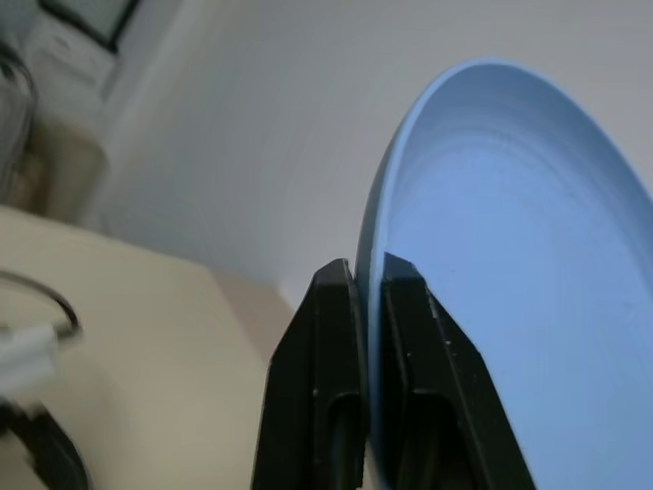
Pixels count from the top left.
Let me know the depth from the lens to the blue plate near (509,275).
14.7 cm
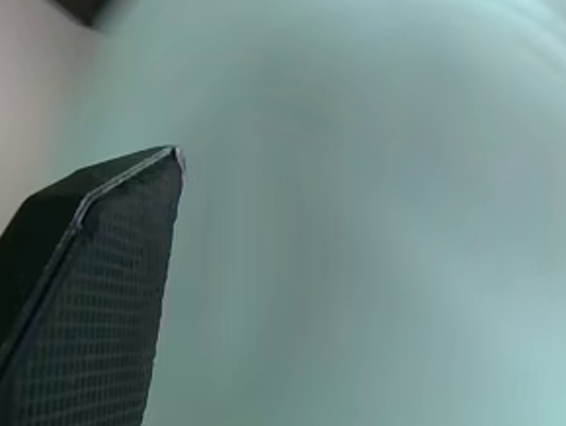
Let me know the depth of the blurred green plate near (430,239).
18.7 cm
